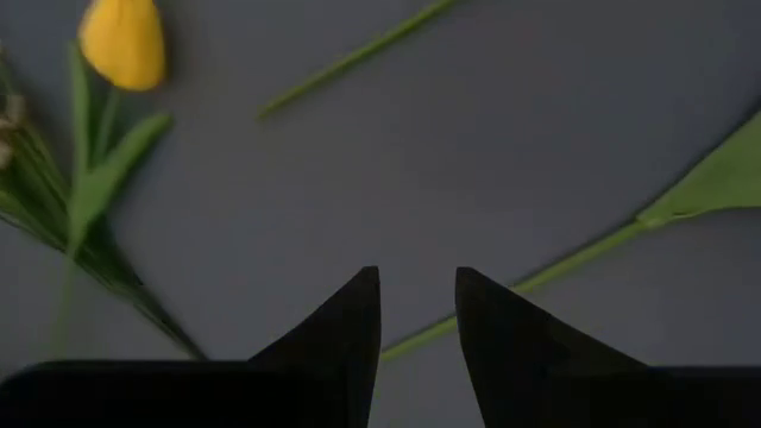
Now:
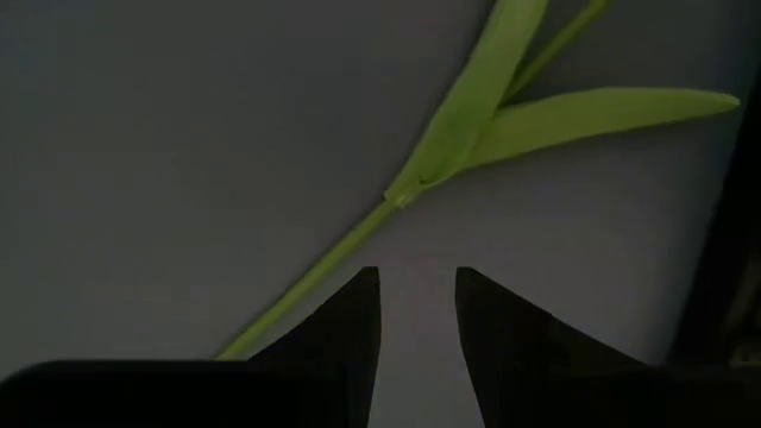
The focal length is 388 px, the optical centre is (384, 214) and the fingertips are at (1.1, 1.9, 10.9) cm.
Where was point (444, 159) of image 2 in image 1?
[701, 199]
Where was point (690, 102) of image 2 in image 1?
out of view
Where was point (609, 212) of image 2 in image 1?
out of view
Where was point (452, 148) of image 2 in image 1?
[713, 191]
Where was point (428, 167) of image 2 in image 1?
[683, 202]
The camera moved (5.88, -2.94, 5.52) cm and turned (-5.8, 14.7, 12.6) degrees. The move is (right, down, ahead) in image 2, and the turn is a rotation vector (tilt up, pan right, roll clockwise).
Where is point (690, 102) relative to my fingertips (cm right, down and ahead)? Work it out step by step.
Match in image 1: out of view, so can't triangulate
Estimated depth ≈ 13.5 cm
Right of the camera ≈ 10.8 cm
Down from the camera ≈ -4.0 cm
From the fingertips = (right, down, depth) - fingertips = (10.8, -4.0, 13.5) - (1.1, 1.9, 10.9) = (9.7, -5.9, 2.6) cm
Would closing now pinch that exact spot? no
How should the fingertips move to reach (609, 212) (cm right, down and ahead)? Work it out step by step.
Match in image 1: out of view, so can't triangulate
Estimated depth ≈ 16.0 cm
Right of the camera = (x - centre x) · depth / focal length = (609 - 384) · 16.0 / 388 = 9.3 cm
Down from the camera = (y - centre y) · depth / focal length = (212 - 214) · 16.0 / 388 = -0.1 cm
From the fingertips = (right, down, depth) - fingertips = (9.3, -0.1, 16.0) - (1.1, 1.9, 10.9) = (8.2, -2.0, 5.1) cm
Would closing now pinch that exact spot? no
